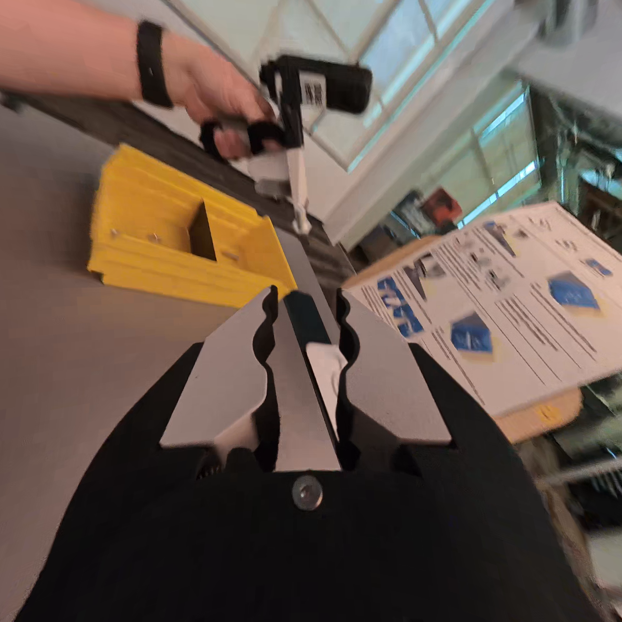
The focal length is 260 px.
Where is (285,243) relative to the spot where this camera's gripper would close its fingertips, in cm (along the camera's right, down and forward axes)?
(-7.9, -19.6, 66.2)

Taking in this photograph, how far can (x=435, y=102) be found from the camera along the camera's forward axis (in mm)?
2862

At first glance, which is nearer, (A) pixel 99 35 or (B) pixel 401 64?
(A) pixel 99 35

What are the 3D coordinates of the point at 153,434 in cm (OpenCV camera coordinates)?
(-3.9, 3.0, 6.4)

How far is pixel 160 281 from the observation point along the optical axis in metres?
0.381

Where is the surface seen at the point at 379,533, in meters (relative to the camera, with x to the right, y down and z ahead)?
(0.012, 0.038, 0.045)

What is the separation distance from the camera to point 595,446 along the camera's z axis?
4121 millimetres

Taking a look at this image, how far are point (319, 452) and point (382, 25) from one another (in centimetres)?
341.1

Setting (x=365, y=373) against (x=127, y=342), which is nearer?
(x=365, y=373)

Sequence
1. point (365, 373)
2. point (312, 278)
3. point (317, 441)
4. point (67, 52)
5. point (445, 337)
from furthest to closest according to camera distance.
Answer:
point (312, 278) → point (317, 441) → point (445, 337) → point (67, 52) → point (365, 373)

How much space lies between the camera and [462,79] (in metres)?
2.697

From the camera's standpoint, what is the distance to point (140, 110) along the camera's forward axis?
220.0 cm

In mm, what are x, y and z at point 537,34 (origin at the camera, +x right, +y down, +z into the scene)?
(2078, -2532, 2390)

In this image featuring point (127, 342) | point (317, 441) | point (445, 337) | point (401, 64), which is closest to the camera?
point (127, 342)

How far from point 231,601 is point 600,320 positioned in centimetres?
50.4

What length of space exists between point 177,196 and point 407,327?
47.8 centimetres

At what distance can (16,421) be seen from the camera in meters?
0.231

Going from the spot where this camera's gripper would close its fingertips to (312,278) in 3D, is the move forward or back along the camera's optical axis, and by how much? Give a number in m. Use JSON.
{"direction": "forward", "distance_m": 0.649}

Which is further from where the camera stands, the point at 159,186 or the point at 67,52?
the point at 159,186

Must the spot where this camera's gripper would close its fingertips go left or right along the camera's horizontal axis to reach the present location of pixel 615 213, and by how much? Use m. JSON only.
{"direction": "right", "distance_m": 4.751}

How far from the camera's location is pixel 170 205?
0.489m

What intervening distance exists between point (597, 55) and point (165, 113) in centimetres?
355.8

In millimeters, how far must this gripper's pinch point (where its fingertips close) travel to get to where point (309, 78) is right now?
276

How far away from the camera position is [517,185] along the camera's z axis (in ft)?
15.211

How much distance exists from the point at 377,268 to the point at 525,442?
5076 mm

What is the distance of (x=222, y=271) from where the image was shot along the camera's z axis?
0.398 meters

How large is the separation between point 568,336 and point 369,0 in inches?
125.42
